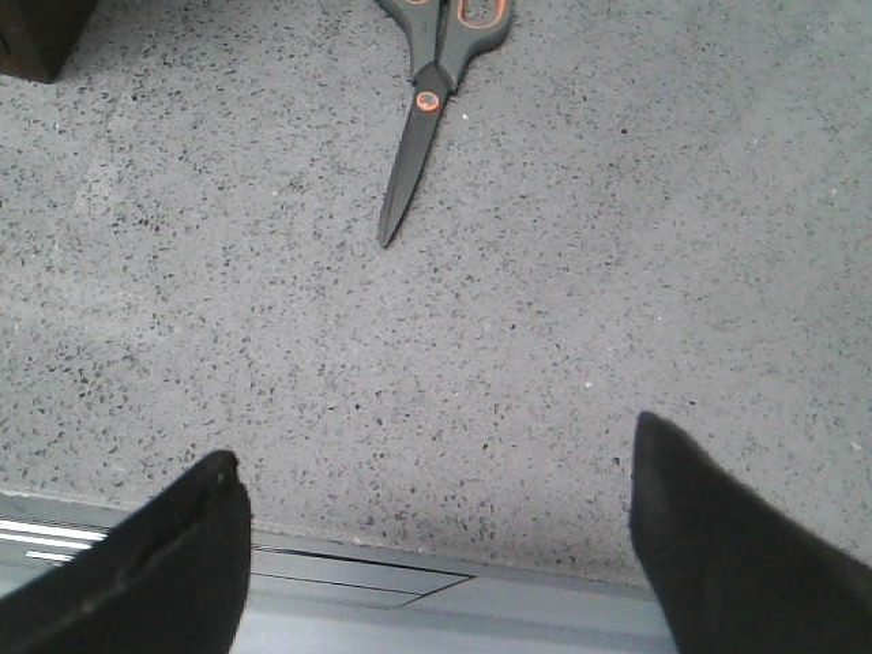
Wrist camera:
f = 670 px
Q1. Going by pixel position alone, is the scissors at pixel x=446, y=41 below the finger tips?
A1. No.

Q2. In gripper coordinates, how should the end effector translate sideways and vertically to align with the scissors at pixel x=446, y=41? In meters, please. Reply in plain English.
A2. The in-plane displacement from the gripper axis to the scissors at pixel x=446, y=41 amounts to 0.002 meters right and 0.079 meters up.

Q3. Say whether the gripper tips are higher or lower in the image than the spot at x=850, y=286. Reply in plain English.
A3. The gripper tips are lower in the image.

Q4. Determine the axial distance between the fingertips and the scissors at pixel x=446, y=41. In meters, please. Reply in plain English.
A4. Along where the gripper points, the separation between its tips and the scissors at pixel x=446, y=41 is 0.268 meters.

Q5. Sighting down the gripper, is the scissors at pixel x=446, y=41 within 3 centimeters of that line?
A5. No

